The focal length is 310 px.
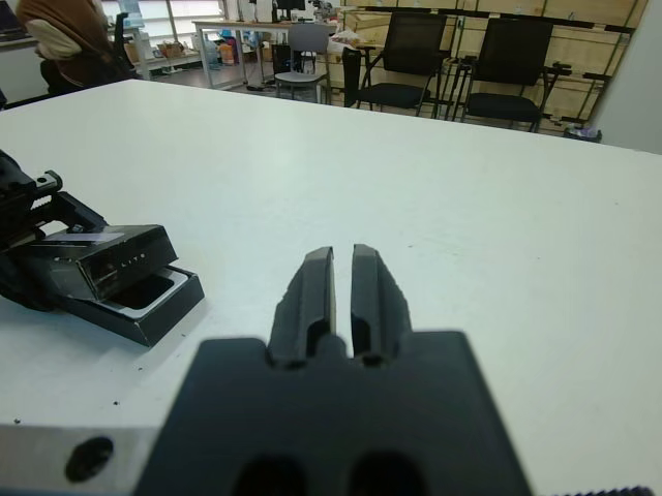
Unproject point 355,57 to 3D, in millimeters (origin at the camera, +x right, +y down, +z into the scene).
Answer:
(102, -1531, 2251)

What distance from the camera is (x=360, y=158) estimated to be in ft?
1.48

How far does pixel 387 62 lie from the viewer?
2.34 m

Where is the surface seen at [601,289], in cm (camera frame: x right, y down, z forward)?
(20.4, 1.9, 23.8)

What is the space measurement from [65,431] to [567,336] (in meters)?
0.29

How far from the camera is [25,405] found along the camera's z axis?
155 millimetres

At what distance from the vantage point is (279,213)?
1.040 ft

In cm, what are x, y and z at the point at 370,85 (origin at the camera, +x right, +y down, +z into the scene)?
(23.5, -144.1, 245.1)

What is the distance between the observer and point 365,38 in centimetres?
250.7

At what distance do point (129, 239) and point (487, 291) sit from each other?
24.4 centimetres

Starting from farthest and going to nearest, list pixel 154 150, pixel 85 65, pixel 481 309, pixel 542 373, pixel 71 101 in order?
pixel 85 65, pixel 71 101, pixel 154 150, pixel 481 309, pixel 542 373

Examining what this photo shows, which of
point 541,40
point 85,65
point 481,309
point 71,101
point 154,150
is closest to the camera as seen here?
point 481,309

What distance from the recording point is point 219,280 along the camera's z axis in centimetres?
23.3

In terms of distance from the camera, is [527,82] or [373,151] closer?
[373,151]

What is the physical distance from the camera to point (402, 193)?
1.186 ft

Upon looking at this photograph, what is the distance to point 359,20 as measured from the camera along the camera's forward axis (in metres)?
2.55

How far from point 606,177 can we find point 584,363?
0.38 m

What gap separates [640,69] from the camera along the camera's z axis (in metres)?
1.88

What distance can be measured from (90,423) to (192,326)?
0.227 ft

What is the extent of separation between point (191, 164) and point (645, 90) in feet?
9.07

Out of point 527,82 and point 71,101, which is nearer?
point 71,101

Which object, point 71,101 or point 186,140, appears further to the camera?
point 71,101

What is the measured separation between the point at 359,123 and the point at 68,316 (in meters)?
0.55
